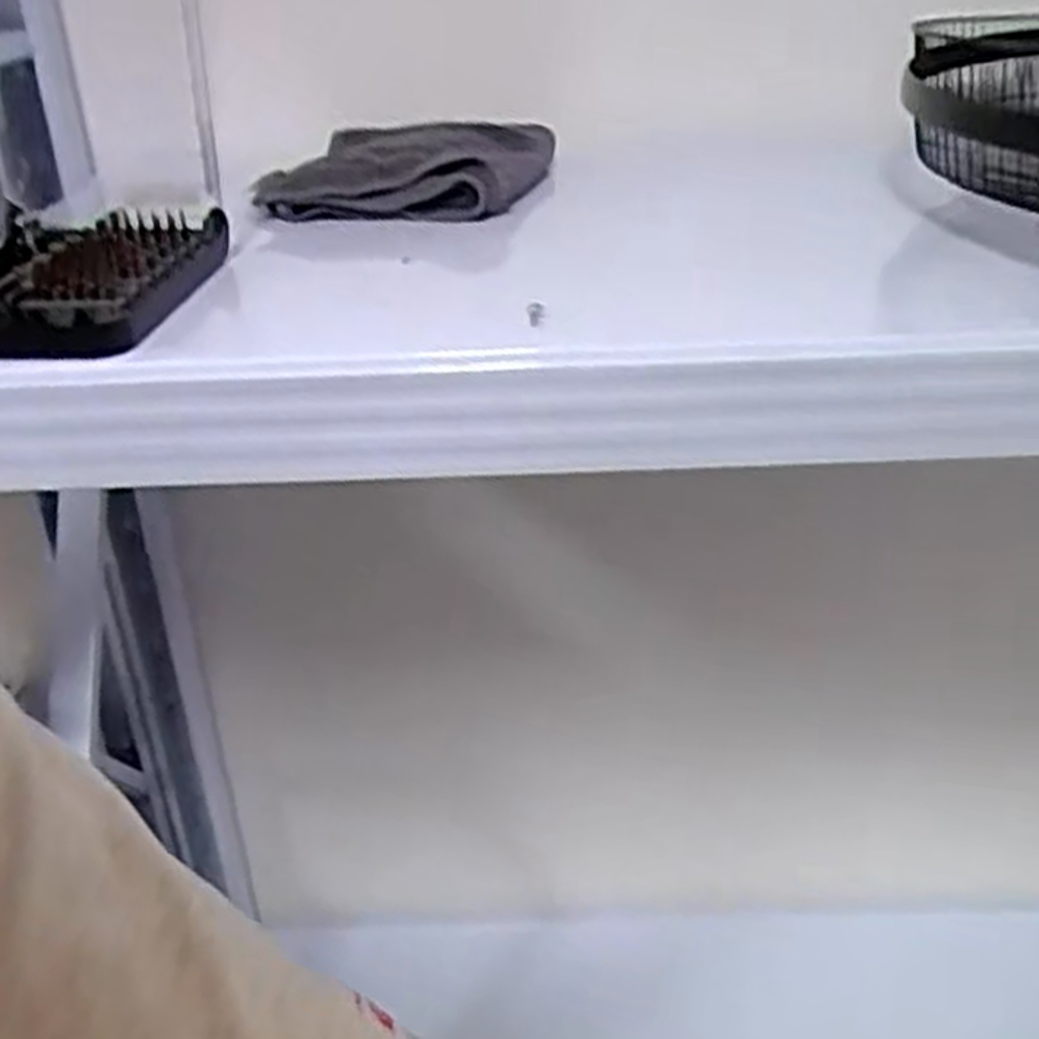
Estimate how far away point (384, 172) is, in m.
0.684
